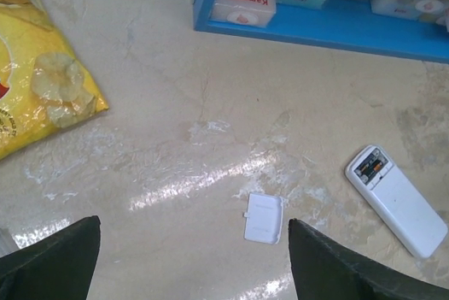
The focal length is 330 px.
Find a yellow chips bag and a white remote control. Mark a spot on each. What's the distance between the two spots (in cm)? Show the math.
Yellow chips bag: pixel (11, 85), depth ≈ 28.7 cm
White remote control: pixel (373, 173), depth ≈ 37.0 cm
Difference across the image ≈ 36.4 cm
Depth difference = 37.0 − 28.7 = 8.3 cm
Total distance = √(difference across the image² + depth difference²) = √(36.4² + 8.3²) = 37.3 cm
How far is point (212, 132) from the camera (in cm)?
35.0
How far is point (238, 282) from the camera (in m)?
0.324
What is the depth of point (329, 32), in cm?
39.9
